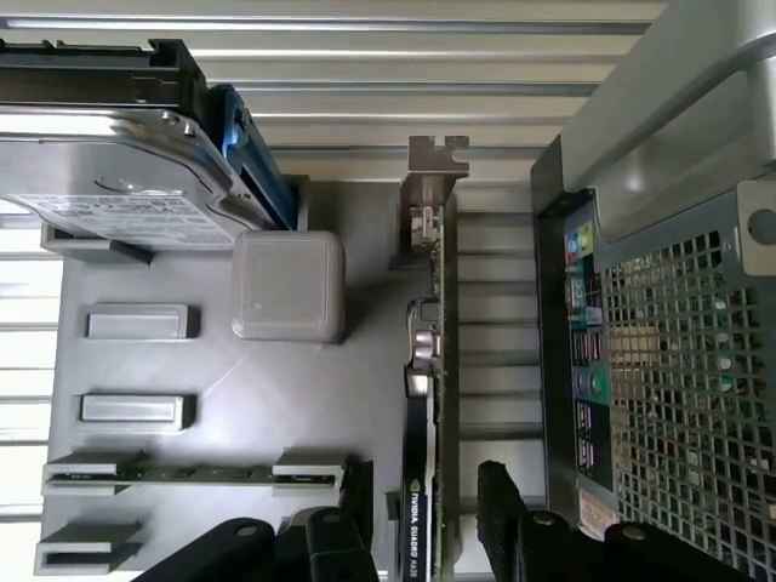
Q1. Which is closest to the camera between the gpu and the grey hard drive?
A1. The grey hard drive is nearer the lens.

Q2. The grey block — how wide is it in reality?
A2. The grey block: about 2.9 centimetres.

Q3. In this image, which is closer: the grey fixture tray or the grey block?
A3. The grey block is in front.

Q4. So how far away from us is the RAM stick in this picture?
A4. Maybe 24.0 centimetres.

